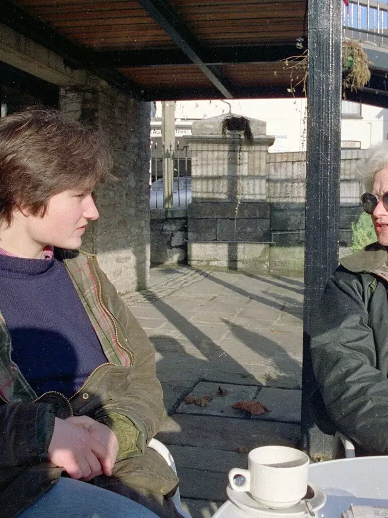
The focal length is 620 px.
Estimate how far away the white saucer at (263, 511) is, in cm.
121.5
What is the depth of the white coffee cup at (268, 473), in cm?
119.1
